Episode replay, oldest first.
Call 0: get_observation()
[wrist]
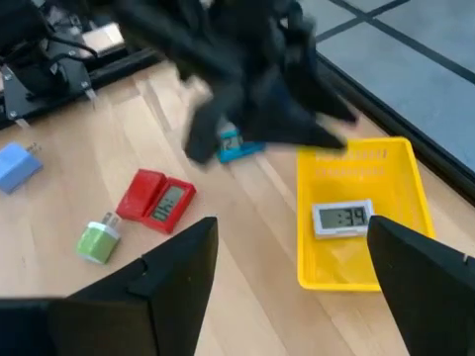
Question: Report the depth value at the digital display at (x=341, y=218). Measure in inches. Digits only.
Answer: 12.4

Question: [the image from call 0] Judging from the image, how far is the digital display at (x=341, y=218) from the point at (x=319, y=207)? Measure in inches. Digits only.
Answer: 1.0

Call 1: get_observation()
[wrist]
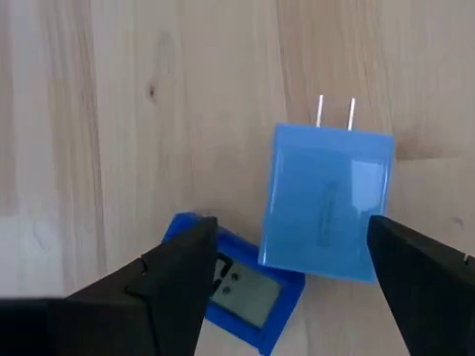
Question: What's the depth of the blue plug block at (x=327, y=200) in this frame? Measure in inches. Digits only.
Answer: 4.6

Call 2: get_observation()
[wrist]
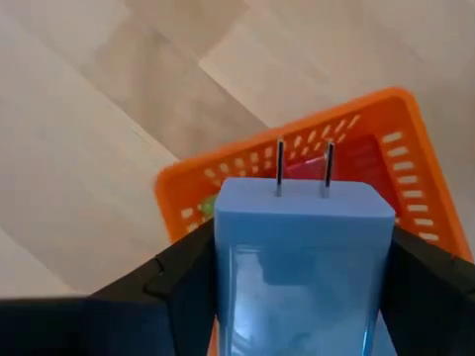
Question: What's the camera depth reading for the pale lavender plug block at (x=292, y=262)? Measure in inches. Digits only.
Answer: 3.1

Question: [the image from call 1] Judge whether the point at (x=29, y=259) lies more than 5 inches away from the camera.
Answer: yes

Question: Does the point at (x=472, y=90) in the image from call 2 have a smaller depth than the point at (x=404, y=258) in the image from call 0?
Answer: no

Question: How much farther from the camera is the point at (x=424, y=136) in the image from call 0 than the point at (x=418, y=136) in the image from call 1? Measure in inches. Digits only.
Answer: 8.7

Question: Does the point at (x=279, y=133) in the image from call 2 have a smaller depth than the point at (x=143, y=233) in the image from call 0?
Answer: yes

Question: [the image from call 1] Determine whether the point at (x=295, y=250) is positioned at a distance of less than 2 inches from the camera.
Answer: no

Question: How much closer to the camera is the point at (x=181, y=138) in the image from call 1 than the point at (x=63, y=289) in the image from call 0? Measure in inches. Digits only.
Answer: 7.6

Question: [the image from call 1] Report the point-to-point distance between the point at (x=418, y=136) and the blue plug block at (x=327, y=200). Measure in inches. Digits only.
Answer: 2.3

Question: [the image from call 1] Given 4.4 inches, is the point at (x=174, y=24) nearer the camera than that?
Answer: no

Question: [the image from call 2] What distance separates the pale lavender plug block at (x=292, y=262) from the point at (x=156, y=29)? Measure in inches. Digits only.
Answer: 6.5

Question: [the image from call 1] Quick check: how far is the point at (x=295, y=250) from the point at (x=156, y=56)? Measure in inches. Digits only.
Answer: 4.5

